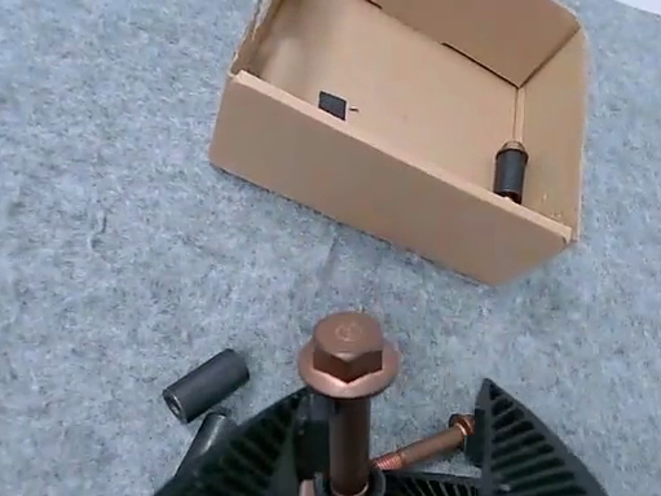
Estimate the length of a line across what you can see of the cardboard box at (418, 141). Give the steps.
Real size ≈ 20.7 cm
Edges: (212, 141), (582, 141)
Size in pixels = 582 - 212 = 370 px
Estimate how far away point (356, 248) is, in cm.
32.0
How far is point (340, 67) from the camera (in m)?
0.367
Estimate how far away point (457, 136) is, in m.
0.380
